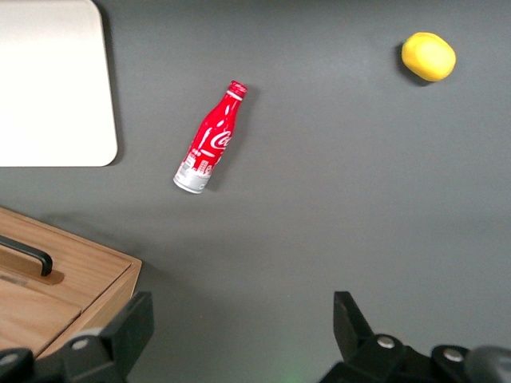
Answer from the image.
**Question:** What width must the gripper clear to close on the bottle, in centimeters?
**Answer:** 5.1 cm

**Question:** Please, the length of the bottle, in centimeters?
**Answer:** 19.1 cm

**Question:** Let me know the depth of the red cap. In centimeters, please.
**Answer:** 47.1 cm

